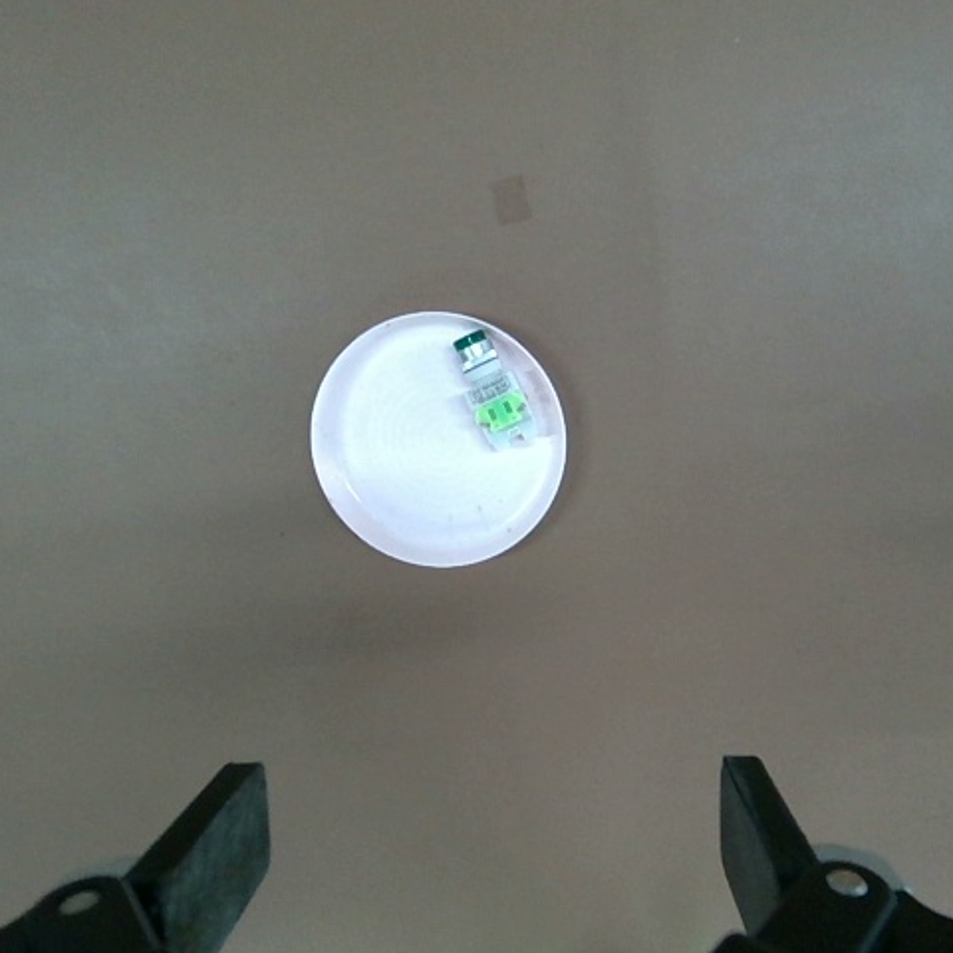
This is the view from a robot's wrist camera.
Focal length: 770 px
Prompt: In image terms, is the component at (489, 388) left of the end effector? Write 1 for yes and 0 for no.
Response: 1

Prompt: State whether the plate at (394, 477) appears left or right of the gripper.
Response: Looks like left.

Prompt: Could you estimate how far the plate at (394, 477) is from the camera?
Response: 573 mm, roughly.

Prompt: With 600 mm more along my pointing direction, would I still be short of the component at (489, 388)? Write 1 for yes and 0 for no.
Response: 0

Prompt: Find the gripper-frame vertical offset from the pointing axis to the plate at (394, 477).
Response: That's 32 mm up, gripper frame.

